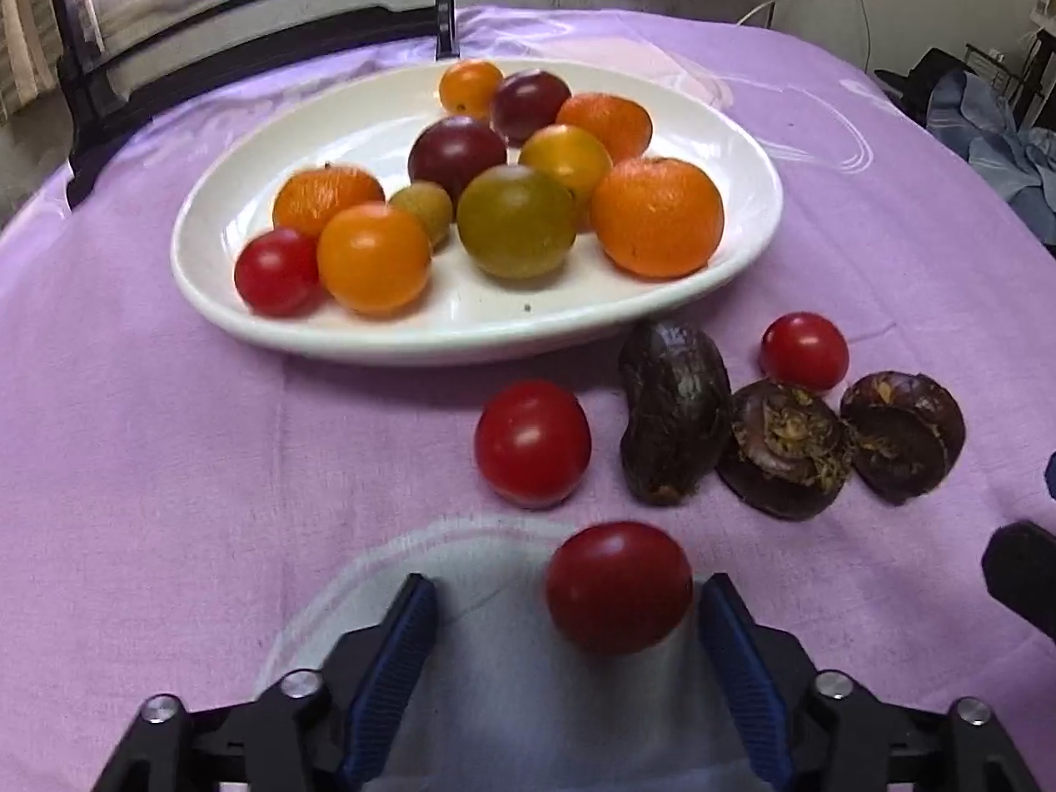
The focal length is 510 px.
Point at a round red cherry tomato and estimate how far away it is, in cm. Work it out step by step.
Pixel: (617, 588)
Opposite edges: (545, 597), (693, 579)
Apparent span = √((693 − 545)² + (597 − 579)²) = 149 px
Real span ≈ 3.2 cm
Distance from the camera = focal length × real span / apparent span = 510 × 3.2 / 149 = 11.0 cm
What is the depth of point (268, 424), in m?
0.142
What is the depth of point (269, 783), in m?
0.051
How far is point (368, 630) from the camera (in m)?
0.092
